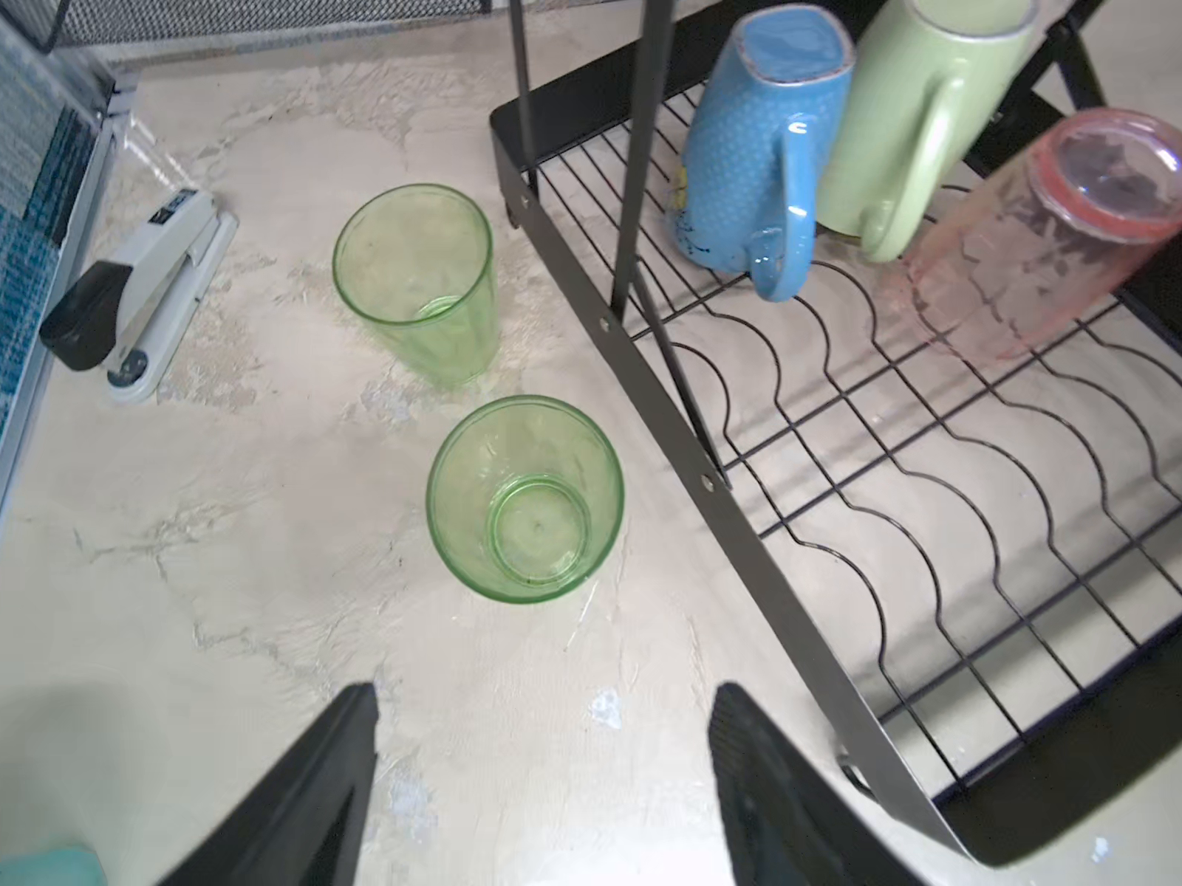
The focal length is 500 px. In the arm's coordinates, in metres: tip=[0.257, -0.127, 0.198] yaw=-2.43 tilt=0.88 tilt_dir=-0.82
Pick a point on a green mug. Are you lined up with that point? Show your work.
Green mug: at (940, 50)
Going straight down, the gripper lands at: (564, 678)
Gap right in the picture ≈ 0.184 m
Gap up in the picture ≈ 0.251 m
Picture right, in the arm's axes = (cos(yaw), sin(yaw)) = (cos(-2.43), sin(-2.43)) = (-0.757, -0.653)
Picture up, in the arm's axes = (-sin(yaw), cos(yaw)) = (0.653, -0.757)
Move = gap right * picture right + gap up * picture up = 0.184 * (-0.757, -0.653) + 0.251 * (0.653, -0.757) = (0.025, -0.310) m
Goal = tip + move = (0.257, -0.127) + (0.025, -0.310) = (0.282, -0.437) m
Length of the move = sqrt(0.025^2 + (-0.310)^2) = 0.311 m
Lined up (within 0.02 m)? 0.311 >= 0.02, so no
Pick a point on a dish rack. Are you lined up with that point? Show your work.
Dish rack: at (999, 545)
Going straight down, the gripper lands at: (564, 678)
Gap right in the picture ≈ 0.228 m
Gap up in the picture ≈ 0.058 m
Picture right, in the arm's axes = (cos(yaw), sin(yaw)) = (cos(-2.43), sin(-2.43)) = (-0.757, -0.653)
Picture up, in the arm's axes = (-sin(yaw), cos(yaw)) = (0.653, -0.757)
Move = gap right * picture right + gap up * picture up = 0.228 * (-0.757, -0.653) + 0.058 * (0.653, -0.757) = (-0.135, -0.193) m
Goal = tip + move = (0.257, -0.127) + (-0.135, -0.193) = (0.122, -0.320) m
Length of the move = sqrt((-0.135)^2 + (-0.193)^2) = 0.236 m
Lined up (within 0.02 m)? 0.236 >= 0.02, so no
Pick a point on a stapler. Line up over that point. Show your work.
Stapler: at (118, 321)
Going straight down, the gripper lands at: (564, 678)
Gap right in the picture ≈ -0.284 m
Gap up in the picture ≈ 0.197 m
Picture right, in the arm's axes = (cos(yaw), sin(yaw)) = (cos(-2.43), sin(-2.43)) = (-0.757, -0.653)
Picture up, in the arm's axes = (-sin(yaw), cos(yaw)) = (0.653, -0.757)
Move = gap right * picture right + gap up * picture up = -0.284 * (-0.757, -0.653) + 0.197 * (0.653, -0.757) = (0.344, 0.036) m
Goal = tip + move = (0.257, -0.127) + (0.344, 0.036) = (0.601, -0.091) m
Length of the move = sqrt(0.344^2 + 0.036^2) = 0.346 m
Lined up already (within 0.02 m)? 0.346 >= 0.02, so no
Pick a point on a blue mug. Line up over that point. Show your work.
Blue mug: at (778, 87)
Going straight down, the gripper lands at: (564, 678)
Gap right in the picture ≈ 0.102 m
Gap up in the picture ≈ 0.227 m
Picture right, in the arm's axes = (cos(yaw), sin(yaw)) = (cos(-2.43), sin(-2.43)) = (-0.757, -0.653)
Picture up, in the arm's axes = (-sin(yaw), cos(yaw)) = (0.653, -0.757)
Move = gap right * picture right + gap up * picture up = 0.102 * (-0.757, -0.653) + 0.227 * (0.653, -0.757) = (0.071, -0.238) m
Goal = tip + move = (0.257, -0.127) + (0.071, -0.238) = (0.328, -0.365) m
Length of the move = sqrt(0.071^2 + (-0.238)^2) = 0.248 m
Lined up already (within 0.02 m)? 0.248 >= 0.02, so no
